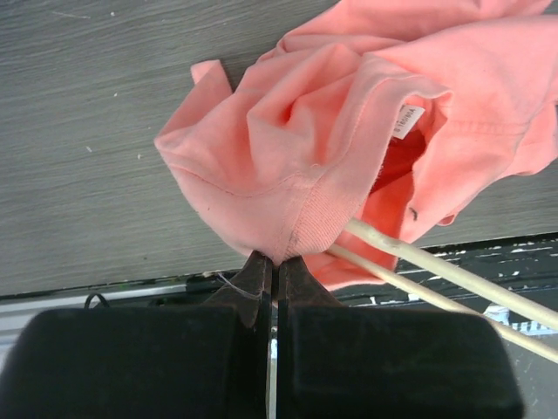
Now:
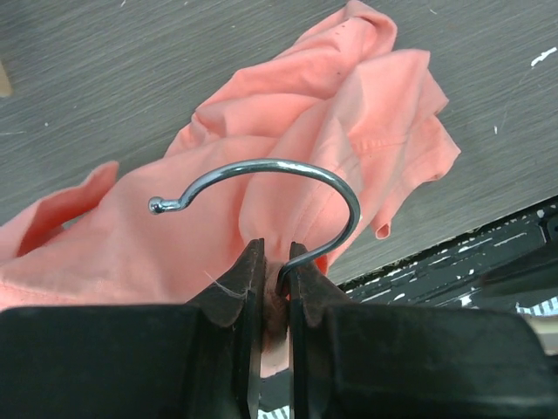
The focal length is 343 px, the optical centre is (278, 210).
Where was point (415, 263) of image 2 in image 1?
[463, 251]
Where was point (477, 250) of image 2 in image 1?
[530, 255]
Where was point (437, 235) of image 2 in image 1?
[495, 231]
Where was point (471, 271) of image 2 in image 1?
[515, 273]
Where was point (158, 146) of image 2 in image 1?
[231, 67]
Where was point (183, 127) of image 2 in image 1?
[265, 52]
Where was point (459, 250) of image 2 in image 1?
[513, 251]
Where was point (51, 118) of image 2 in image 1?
[118, 7]
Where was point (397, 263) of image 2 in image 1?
[443, 246]
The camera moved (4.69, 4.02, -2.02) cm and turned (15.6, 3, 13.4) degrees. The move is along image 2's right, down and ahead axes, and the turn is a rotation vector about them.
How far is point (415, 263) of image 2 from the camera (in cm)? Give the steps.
Match in image 1: (463, 251)
Lens distortion: small
With the camera's turn undone = (463, 251) rotated by (-15.6, -3, -13.4) degrees = (465, 303)
Disparity in x = 465 - 415 = 50 px
Pixels from centre = 465 - 278 = 187 px
Depth = (focal length * move right - pixels from centre * move ahead) / disparity = (343 * 4.69 - 187 * (-2.02)) / 50 = (1608.67 - (-377.74)) / 50 = 1986.41 / 50 = 39.7 cm
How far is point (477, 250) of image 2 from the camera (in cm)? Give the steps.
Match in image 1: (530, 255)
Lens distortion: small
With the camera's turn undone = (530, 255) rotated by (-15.6, -3, -13.4) degrees = (530, 291)
Disparity in x = 530 - 477 = 53 px
Pixels from centre = 530 - 278 = 252 px
Depth = (focal length * move right - pixels from centre * move ahead) / disparity = (343 * 4.69 - 252 * (-2.02)) / 53 = (1608.67 - (-509.04)) / 53 = 2117.71 / 53 = 40.0 cm
